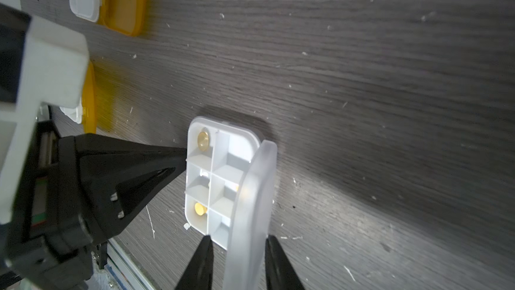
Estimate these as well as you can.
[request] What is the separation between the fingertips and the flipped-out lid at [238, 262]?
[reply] Roughly 0.8 centimetres.
